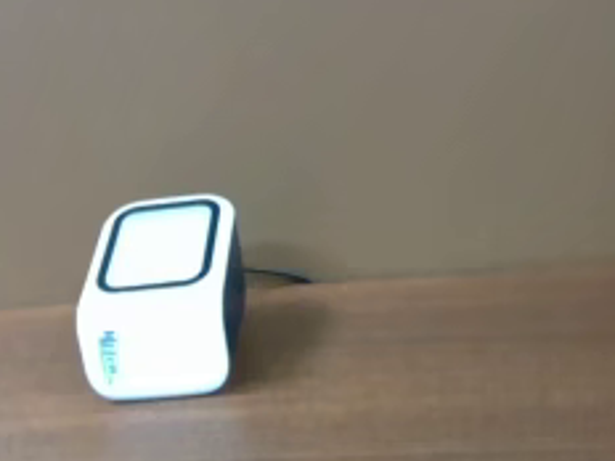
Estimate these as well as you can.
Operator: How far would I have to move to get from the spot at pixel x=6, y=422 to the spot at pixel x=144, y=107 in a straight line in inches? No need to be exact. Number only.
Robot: 9
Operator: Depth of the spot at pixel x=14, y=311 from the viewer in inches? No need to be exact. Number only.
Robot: 27
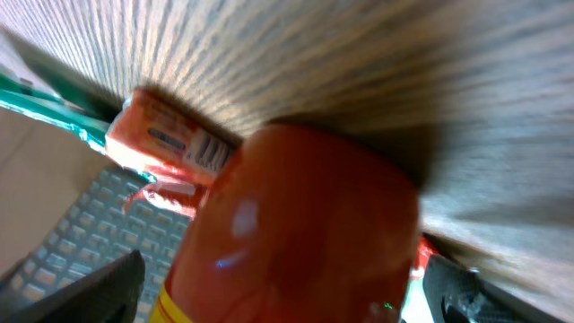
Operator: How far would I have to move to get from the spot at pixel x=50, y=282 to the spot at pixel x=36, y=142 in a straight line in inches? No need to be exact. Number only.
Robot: 19
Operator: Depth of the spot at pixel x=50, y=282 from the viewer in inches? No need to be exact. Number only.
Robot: 16
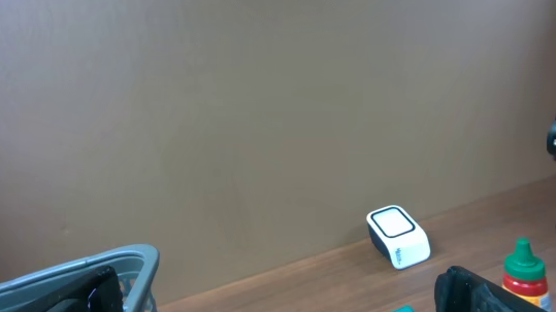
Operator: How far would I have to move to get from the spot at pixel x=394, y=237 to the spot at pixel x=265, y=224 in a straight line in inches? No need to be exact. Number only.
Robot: 11
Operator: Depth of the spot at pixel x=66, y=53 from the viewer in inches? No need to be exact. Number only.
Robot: 25
